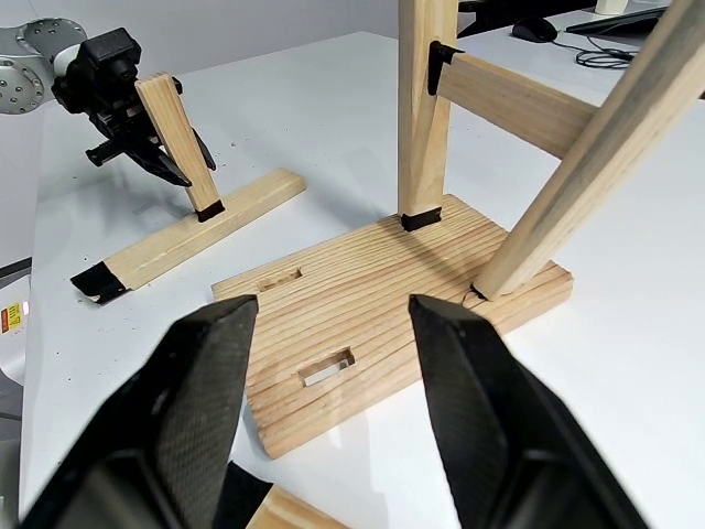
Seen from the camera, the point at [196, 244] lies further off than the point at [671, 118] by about twenty centimetres.
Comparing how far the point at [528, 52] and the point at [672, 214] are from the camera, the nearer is the point at [672, 214].
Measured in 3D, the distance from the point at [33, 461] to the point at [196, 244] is twenty centimetres.
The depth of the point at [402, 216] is twenty-nine centimetres.
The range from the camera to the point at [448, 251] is twenty-six centimetres.
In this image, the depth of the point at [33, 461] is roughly twenty centimetres.
